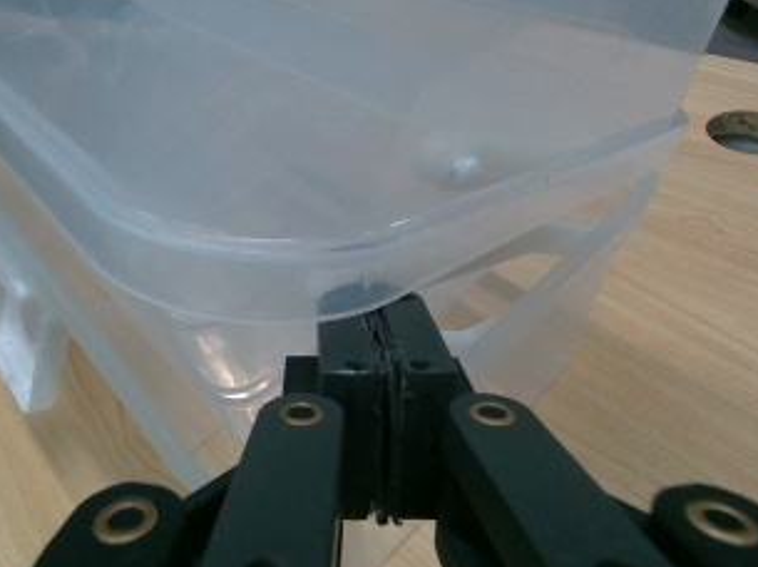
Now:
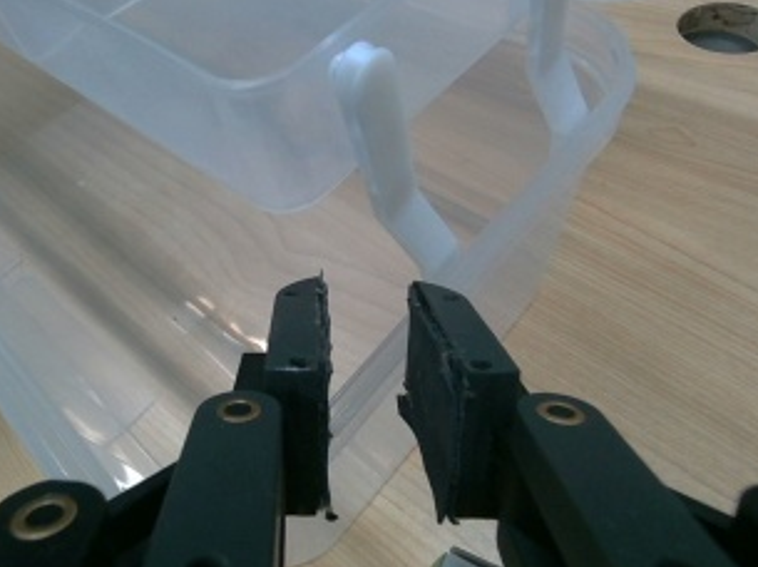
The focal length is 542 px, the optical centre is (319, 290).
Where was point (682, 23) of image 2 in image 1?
[710, 126]
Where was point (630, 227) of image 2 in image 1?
[663, 301]
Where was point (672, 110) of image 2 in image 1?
[702, 201]
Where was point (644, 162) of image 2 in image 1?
[676, 245]
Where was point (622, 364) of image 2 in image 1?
[656, 423]
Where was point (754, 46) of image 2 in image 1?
out of view
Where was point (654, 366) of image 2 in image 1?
[687, 427]
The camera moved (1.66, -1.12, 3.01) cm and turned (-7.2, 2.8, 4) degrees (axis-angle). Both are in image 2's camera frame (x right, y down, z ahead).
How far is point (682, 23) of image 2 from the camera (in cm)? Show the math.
In image 1: (710, 126)
Lens distortion: small
With the camera's turn undone = (710, 126) rotated by (7.2, -2.8, -4) degrees = (674, 28)
Disparity in x = 674 − 682 = -8 px, too small to triangulate
Depth by eye ≈ 31.6 cm
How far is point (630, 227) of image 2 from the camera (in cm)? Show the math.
In image 1: (663, 301)
Lens distortion: small
With the camera's turn undone = (663, 301) rotated by (7.2, -2.8, -4) degrees = (627, 211)
Disparity in y = 211 − 227 = -16 px
Pixels from centre = 211 − 290 = -79 px
Depth = (focal length × move down − pixels from centre × move ahead) ÷ disparity = (542 × (-1.12) − (-79) × 3.01) ÷ (-16) = (-607.04 − (-237.79)) ÷ (-16) = -369.25 ÷ (-16) = 23.1 cm
